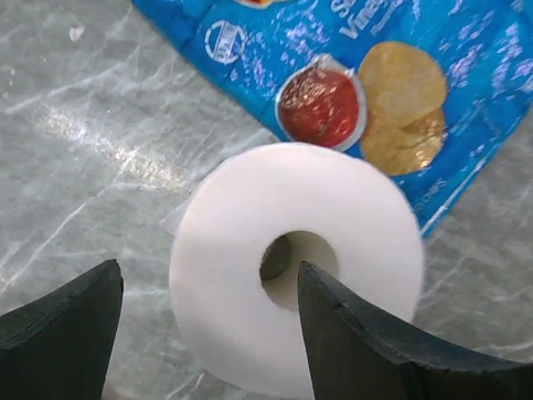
Operator: Which way should the gripper move sideways to bump into the bare white roll, left or right, from the camera's view?
Robot: right
Operator: If every pixel's x were replaced by width minus x, which side would the blue chip bag at (397, 61) land on, left or right?
Robot: left
Operator: If each half of the frame held a separate inventory, which half's inventory, right or left, would contain the bare white roll?
Robot: right
Operator: Which side of centre, left or right, is the only one the part of the blue chip bag at (397, 61) is present in?
Robot: right
